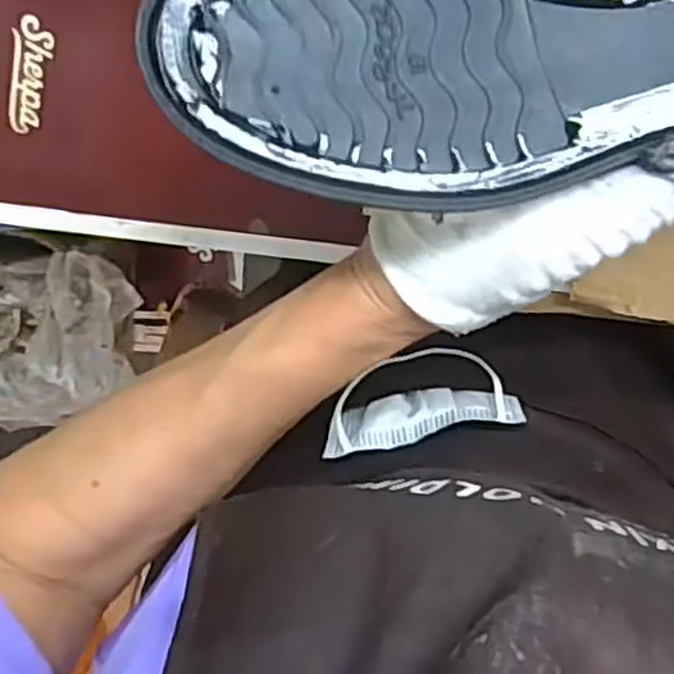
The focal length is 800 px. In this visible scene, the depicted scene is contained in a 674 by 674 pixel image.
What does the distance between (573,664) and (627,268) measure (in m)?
0.234

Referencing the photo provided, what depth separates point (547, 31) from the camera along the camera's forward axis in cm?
20.8

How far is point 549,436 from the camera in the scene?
362mm

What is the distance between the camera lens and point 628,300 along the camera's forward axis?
1.211ft

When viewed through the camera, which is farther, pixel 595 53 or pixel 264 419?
pixel 264 419

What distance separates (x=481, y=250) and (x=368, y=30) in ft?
0.232

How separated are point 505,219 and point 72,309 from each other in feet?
3.025

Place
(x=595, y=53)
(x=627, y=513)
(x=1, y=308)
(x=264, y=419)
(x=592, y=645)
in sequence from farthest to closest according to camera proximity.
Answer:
(x=1, y=308) > (x=627, y=513) > (x=264, y=419) > (x=595, y=53) > (x=592, y=645)

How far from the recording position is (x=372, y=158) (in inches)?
8.30

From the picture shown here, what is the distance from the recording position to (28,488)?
1.042 feet

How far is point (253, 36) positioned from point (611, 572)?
0.168 meters

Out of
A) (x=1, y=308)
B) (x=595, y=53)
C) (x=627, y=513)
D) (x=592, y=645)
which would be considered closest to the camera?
(x=592, y=645)

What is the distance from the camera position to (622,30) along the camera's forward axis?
0.676 feet

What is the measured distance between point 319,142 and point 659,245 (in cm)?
22.2

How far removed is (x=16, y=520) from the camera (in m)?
0.315

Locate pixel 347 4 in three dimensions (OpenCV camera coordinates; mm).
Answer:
(4, -89, 207)

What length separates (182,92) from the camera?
0.200m

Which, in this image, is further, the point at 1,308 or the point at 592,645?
the point at 1,308

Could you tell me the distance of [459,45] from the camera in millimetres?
209

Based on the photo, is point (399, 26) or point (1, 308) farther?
point (1, 308)

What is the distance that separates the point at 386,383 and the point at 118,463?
138 mm

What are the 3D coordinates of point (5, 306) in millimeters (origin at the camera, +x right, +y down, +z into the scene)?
(-438, -48, 1171)

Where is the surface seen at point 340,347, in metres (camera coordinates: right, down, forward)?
(0.003, 0.003, 0.283)
